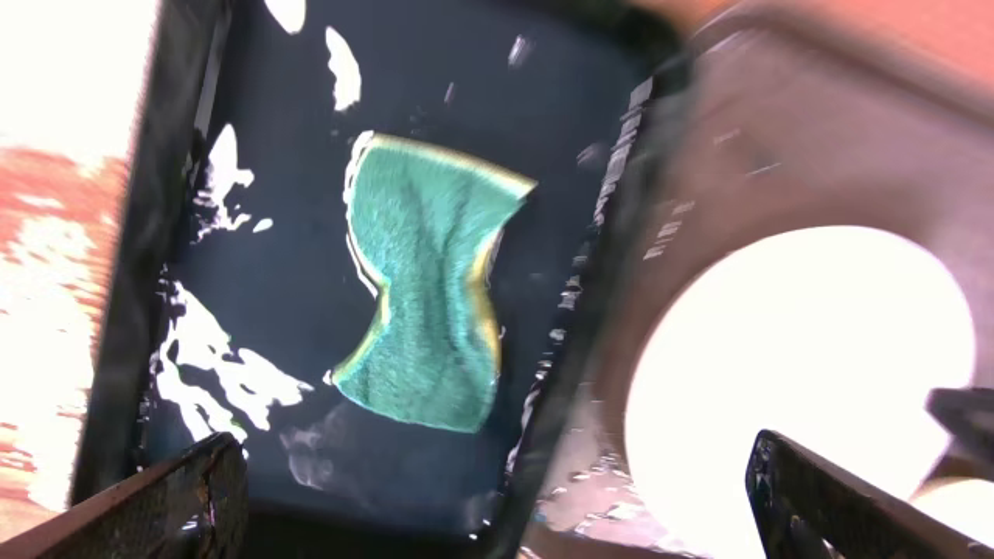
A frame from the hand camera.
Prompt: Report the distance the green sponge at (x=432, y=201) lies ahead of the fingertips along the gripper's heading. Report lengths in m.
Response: 0.119

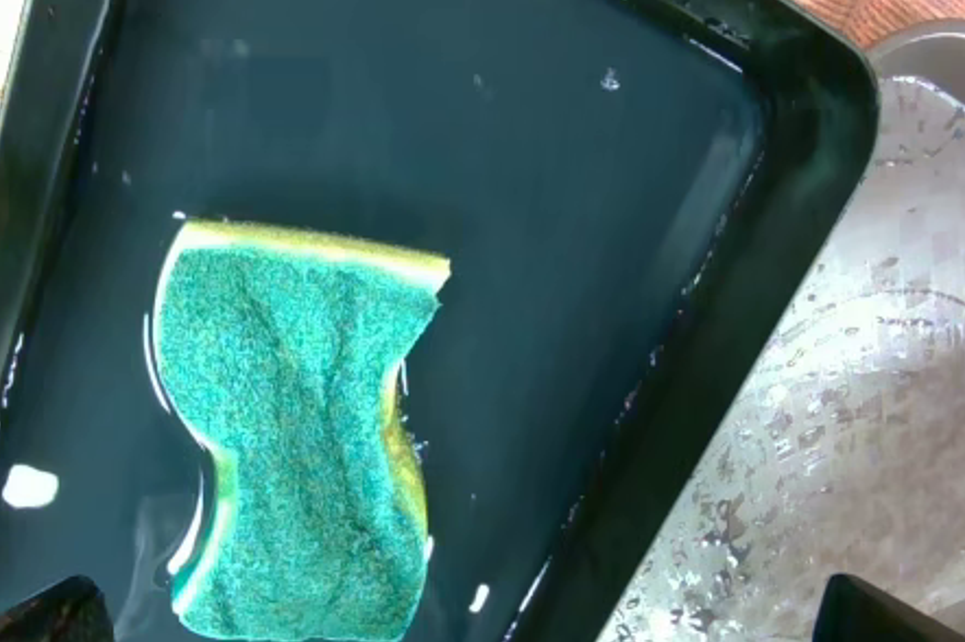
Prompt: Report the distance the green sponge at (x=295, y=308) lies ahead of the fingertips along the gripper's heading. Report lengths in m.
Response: 0.086

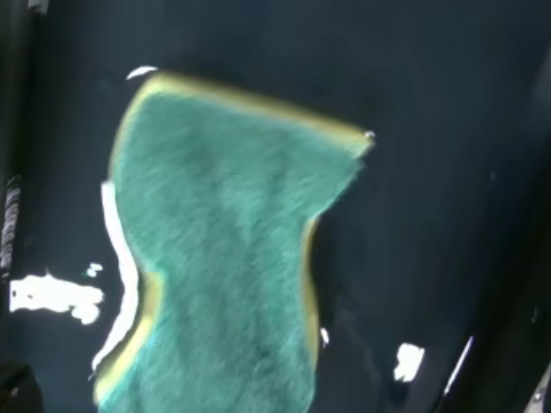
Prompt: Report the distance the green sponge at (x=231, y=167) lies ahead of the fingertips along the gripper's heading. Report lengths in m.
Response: 0.060

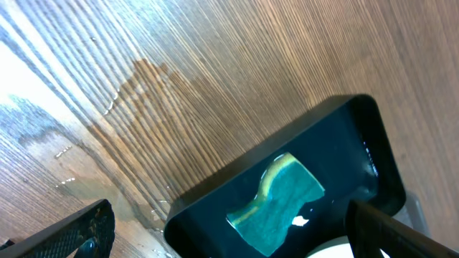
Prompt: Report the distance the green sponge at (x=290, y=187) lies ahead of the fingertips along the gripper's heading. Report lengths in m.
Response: 0.140

